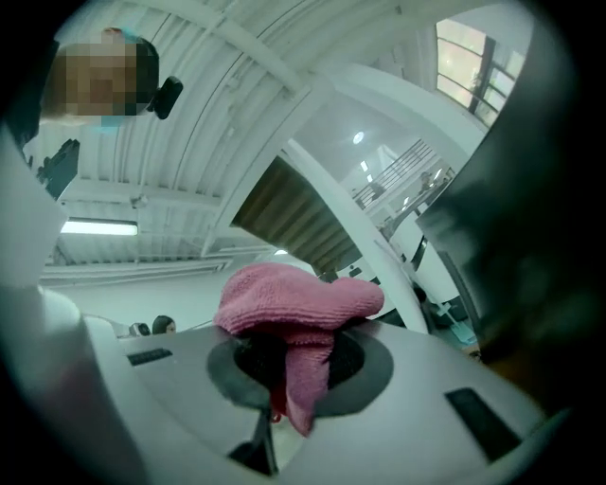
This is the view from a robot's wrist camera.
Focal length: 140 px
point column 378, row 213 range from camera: 577cm
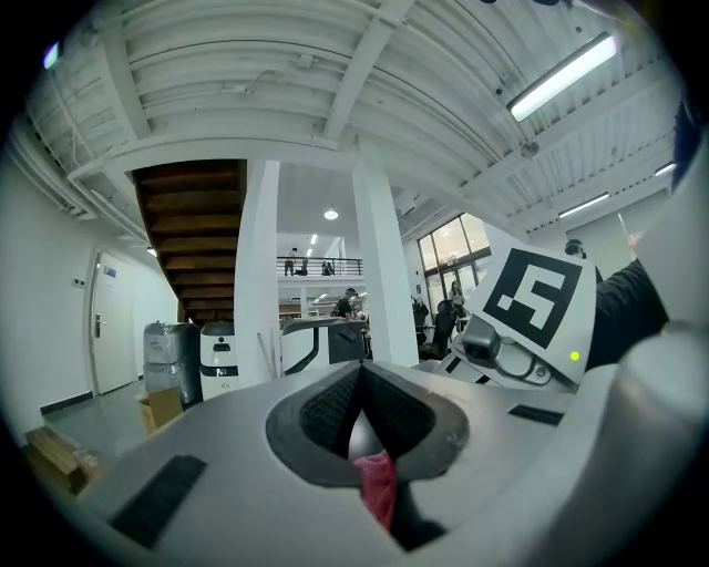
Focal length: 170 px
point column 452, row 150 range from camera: 142cm
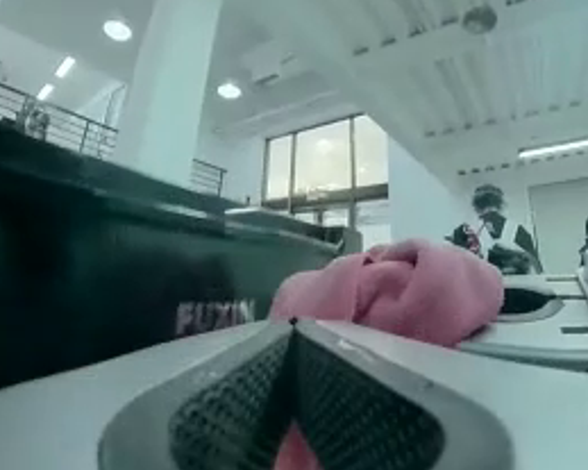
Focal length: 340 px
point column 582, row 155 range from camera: 431cm
